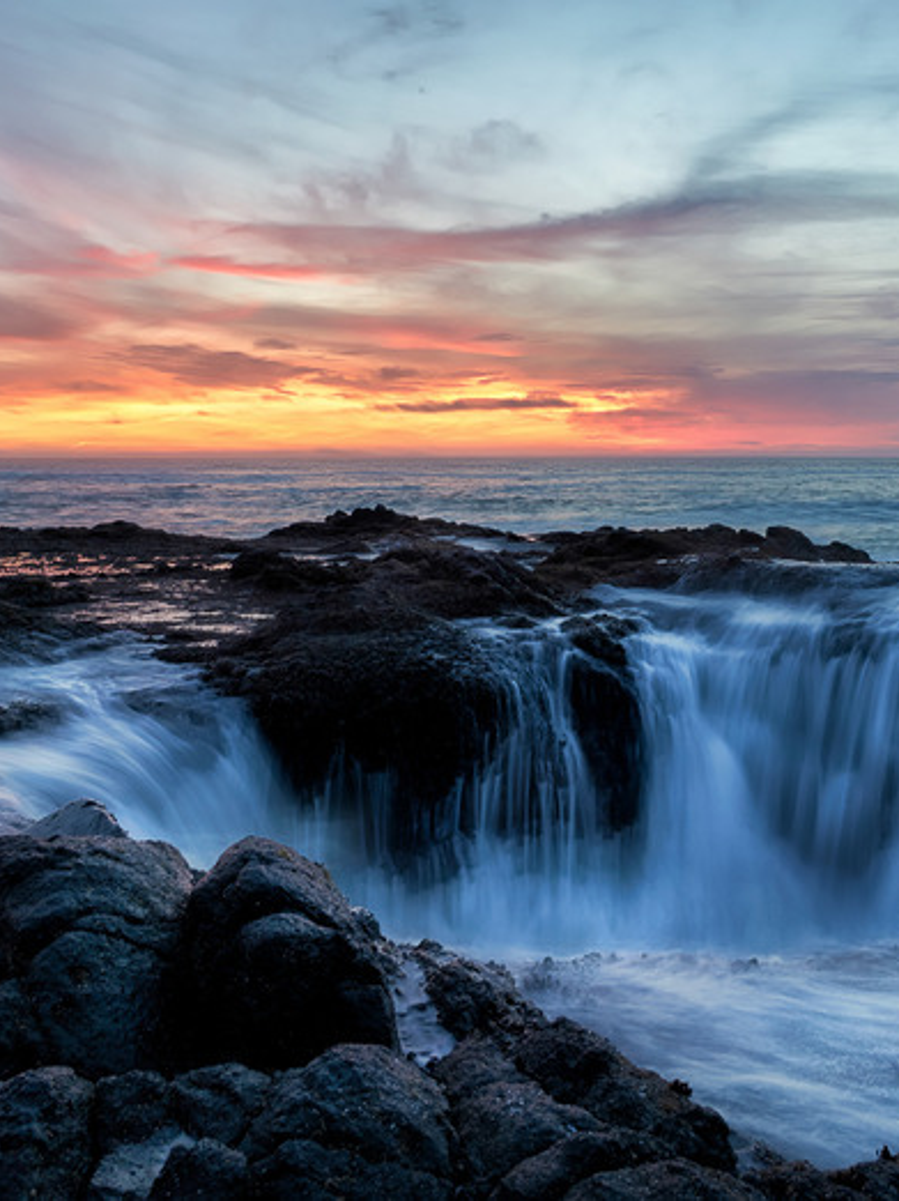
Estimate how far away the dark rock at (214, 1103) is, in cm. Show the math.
Edge pixels: (168, 1094), (268, 1093)
True size: about 29.3 cm
Apparent size = sqrt((268 - 168)^2 + (1094 - 1093)^2) = 100 px
Focal length: about 920 px
Depth = focal length * true size / apparent size = 920 * 29.3 / 100 = 269.6 cm
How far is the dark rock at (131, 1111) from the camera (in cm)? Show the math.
Edge pixels: (132, 1071), (132, 1143)
True size: about 20.7 cm
Apparent size = 1143 - 1071 = 72 px
Depth = focal length * true size / apparent size = 920 * 20.7 / 72 = 264.5 cm
